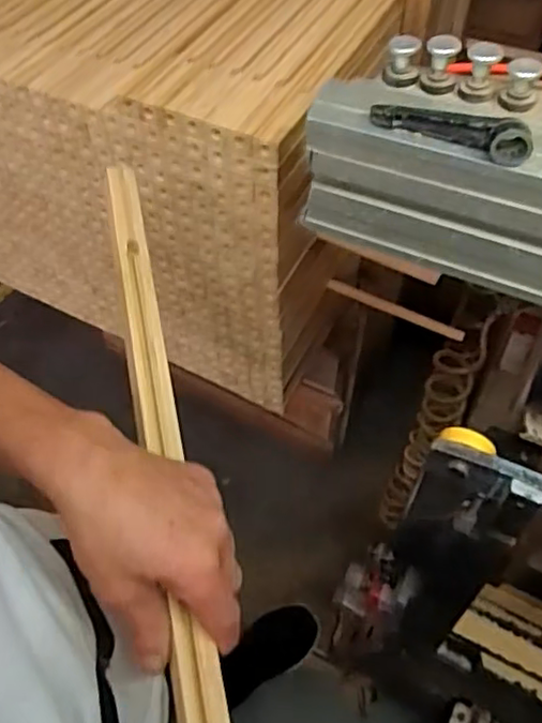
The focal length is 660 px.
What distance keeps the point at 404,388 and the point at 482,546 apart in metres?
0.933

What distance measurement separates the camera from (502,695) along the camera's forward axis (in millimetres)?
1001

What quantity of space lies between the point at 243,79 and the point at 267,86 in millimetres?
24

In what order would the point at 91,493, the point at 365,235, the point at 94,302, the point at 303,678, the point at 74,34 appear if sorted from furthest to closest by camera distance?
the point at 303,678
the point at 94,302
the point at 74,34
the point at 365,235
the point at 91,493

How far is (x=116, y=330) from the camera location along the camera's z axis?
42.20 inches

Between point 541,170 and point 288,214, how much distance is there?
301mm

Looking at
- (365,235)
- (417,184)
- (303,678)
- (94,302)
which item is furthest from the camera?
(303,678)

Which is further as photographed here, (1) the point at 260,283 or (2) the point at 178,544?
(1) the point at 260,283

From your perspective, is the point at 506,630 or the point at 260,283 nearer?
the point at 260,283

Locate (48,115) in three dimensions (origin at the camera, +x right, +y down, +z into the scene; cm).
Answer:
(-24.3, -26.9, 67.0)

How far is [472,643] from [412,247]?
676 mm

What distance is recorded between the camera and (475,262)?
17.45 inches

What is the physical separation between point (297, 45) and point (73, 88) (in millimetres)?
235

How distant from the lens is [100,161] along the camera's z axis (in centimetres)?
69.1

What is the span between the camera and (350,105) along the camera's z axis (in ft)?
1.373

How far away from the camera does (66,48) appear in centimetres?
67.0

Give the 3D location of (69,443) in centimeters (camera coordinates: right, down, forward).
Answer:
(-11.4, 4.5, 37.0)

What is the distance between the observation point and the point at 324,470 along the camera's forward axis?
5.755ft

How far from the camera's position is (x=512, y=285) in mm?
444

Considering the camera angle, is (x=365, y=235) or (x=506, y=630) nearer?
(x=365, y=235)

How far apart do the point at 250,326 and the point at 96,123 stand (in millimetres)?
311

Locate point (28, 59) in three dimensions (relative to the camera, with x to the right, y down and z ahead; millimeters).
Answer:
(-268, -335, 668)

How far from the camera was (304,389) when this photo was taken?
1.405 meters
